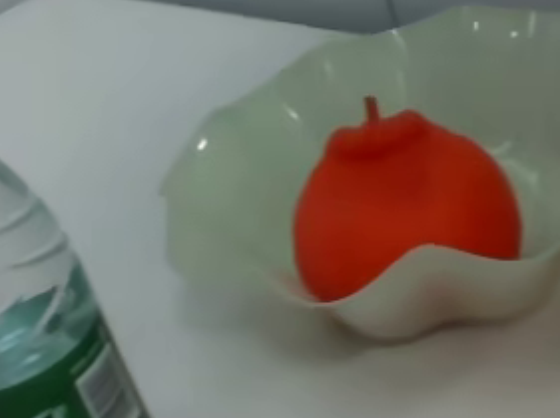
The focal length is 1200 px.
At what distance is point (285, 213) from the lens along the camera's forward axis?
21.43 inches

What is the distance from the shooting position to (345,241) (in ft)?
1.479

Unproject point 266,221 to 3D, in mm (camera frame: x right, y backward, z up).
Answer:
(-6, -538, -6)

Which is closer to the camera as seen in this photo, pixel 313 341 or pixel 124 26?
pixel 313 341

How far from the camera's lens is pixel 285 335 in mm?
495

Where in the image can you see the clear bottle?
[4,329]

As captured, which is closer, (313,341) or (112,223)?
(313,341)

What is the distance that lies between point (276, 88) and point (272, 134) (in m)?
0.025

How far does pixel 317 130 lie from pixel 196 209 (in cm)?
8.8

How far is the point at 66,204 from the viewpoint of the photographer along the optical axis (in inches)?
26.04

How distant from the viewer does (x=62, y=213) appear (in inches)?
25.62

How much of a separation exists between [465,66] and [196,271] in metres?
0.173

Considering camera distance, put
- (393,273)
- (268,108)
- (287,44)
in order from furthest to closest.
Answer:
(287,44)
(268,108)
(393,273)

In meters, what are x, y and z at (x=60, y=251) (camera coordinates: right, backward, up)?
(-0.069, -0.382, -0.014)

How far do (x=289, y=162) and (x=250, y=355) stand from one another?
0.107m

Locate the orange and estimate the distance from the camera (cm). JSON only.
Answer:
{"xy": [407, 208], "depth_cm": 44.3}

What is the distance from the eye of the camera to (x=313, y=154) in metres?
0.566

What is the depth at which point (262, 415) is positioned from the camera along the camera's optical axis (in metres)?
0.458

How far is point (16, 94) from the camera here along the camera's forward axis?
826 mm
